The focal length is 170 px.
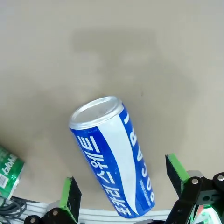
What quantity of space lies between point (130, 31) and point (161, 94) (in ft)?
0.235

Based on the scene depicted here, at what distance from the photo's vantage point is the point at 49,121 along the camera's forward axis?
7.10 inches

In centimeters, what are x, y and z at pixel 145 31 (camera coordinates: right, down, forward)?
(3.2, -7.7, 14.6)

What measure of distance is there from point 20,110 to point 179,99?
17.9cm

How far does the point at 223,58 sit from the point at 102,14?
0.455ft

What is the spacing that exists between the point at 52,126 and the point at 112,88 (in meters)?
0.080

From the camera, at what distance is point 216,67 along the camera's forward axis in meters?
0.160

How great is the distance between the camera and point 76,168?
0.669 feet

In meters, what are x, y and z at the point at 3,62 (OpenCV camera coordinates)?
(-0.117, -0.055, 0.152)

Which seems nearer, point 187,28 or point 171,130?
point 187,28

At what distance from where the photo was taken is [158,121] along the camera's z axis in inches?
7.30

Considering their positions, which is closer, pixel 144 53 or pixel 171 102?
pixel 144 53

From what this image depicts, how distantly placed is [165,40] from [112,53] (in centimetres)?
5.3

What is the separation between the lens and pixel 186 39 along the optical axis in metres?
0.149

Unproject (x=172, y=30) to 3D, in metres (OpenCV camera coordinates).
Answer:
(0.059, -0.081, 0.145)

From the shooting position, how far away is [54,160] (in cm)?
19.9

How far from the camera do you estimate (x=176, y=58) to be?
0.157 meters

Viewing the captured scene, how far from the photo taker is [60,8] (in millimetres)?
135

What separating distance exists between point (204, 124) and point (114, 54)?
0.137m

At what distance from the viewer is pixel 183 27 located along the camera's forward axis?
14.4cm

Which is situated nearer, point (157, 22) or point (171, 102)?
point (157, 22)
